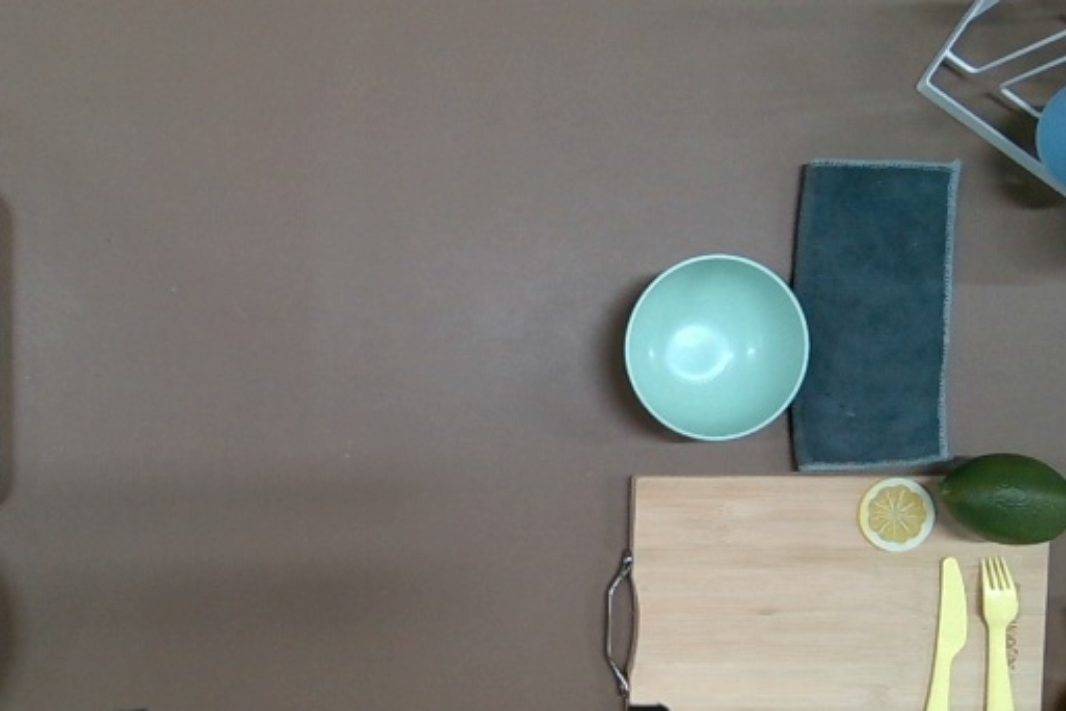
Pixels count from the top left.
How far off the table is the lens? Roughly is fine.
approx. 63 cm
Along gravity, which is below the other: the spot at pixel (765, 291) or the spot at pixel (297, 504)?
the spot at pixel (297, 504)
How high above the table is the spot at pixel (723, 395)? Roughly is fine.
approx. 2 cm
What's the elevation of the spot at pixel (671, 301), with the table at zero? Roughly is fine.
approx. 2 cm
